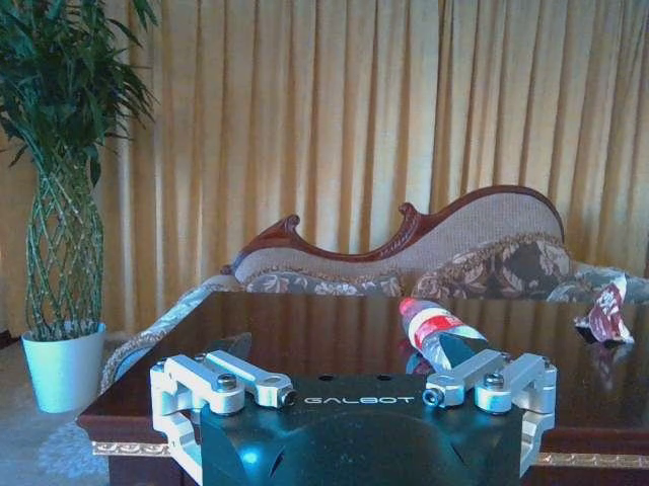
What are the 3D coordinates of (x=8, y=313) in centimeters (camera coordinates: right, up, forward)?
(-196.5, -41.0, 244.8)

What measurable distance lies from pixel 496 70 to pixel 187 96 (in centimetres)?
187.4

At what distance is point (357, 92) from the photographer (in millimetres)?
2387

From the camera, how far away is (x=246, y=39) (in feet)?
7.636

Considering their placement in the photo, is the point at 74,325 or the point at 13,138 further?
the point at 13,138

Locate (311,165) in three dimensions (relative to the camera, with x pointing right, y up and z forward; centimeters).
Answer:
(-8.9, 49.9, 243.7)

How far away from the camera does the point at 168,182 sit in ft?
7.893

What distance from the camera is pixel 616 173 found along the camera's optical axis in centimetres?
254.0

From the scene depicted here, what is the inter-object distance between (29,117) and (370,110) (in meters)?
1.700

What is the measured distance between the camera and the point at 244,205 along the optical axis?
2453 millimetres

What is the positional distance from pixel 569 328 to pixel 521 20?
8.014 feet

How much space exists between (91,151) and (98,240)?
41.6 cm

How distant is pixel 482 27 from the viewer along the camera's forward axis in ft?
7.876

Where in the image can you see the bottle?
(436, 329)

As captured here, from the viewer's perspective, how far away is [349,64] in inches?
93.24

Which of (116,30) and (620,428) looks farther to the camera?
(116,30)

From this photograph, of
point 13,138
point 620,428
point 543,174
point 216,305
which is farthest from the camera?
point 543,174

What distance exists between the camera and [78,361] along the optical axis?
1.789 m
